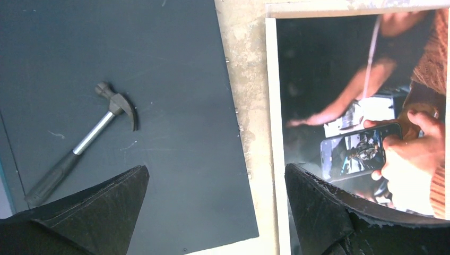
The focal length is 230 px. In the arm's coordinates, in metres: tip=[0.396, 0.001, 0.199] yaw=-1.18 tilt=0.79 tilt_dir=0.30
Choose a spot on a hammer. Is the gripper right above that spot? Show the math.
Hammer: at (45, 186)
Where the gripper would land: (212, 144)
Error right in the picture ≈ -0.196 m
Error up in the picture ≈ -0.048 m
Picture right, in the arm's axes = (cos(yaw), sin(yaw)) = (cos(-1.18), sin(-1.18)) = (0.381, -0.925)
Picture up, in the arm's axes = (-sin(yaw), cos(yaw)) = (0.925, 0.381)
Move = error right × picture right + error up × picture up = -0.196 × (0.381, -0.925) + (-0.048) × (0.925, 0.381) = (-0.119, 0.163) m
Target = tip + move = (0.396, 0.001) + (-0.119, 0.163) = (0.277, 0.164) m
Distance to move = √((-0.119)² + 0.163²) = 0.202 m
Lined up (within 0.02 m)? 0.202 ≥ 0.02, so no
